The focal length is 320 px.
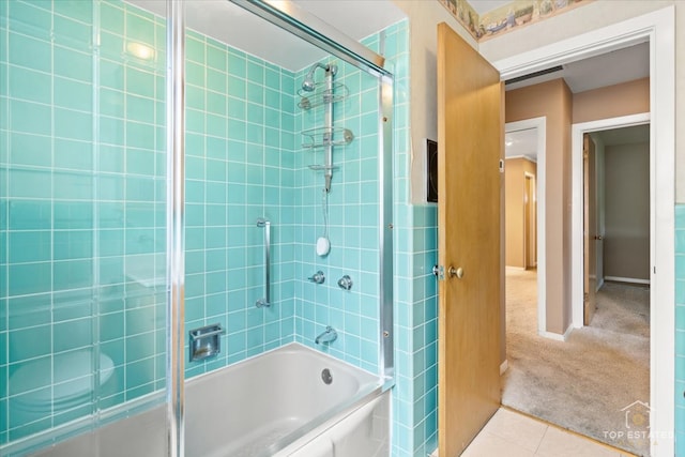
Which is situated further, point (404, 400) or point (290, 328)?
point (290, 328)

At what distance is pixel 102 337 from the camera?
138 cm

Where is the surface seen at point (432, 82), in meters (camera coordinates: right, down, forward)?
(0.48, -0.77, 1.69)

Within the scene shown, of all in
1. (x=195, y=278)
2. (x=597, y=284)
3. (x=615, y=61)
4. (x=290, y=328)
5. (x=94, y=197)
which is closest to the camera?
(x=94, y=197)

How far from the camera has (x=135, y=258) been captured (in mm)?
1428

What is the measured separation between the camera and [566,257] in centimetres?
314

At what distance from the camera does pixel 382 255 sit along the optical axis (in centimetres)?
162

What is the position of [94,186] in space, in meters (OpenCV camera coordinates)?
(-1.06, -0.18, 1.36)

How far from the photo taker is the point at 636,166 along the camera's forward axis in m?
5.42

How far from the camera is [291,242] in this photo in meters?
2.22

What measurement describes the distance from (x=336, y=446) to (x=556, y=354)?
2.37 metres

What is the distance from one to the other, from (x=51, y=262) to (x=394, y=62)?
173cm

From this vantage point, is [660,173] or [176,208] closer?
[176,208]

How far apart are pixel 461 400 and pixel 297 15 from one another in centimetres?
190

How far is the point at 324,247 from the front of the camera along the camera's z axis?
6.43 feet

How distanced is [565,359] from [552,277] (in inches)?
29.4

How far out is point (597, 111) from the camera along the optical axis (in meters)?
3.21

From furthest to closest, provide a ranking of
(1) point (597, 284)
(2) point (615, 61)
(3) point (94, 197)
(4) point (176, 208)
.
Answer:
(1) point (597, 284) > (2) point (615, 61) > (3) point (94, 197) > (4) point (176, 208)

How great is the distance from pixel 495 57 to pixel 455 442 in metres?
2.21

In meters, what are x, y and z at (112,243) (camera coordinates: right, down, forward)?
(-1.01, 0.07, 1.40)

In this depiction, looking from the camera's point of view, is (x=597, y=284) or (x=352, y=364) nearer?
(x=352, y=364)

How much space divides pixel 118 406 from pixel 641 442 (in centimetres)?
255

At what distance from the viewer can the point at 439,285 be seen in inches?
58.4
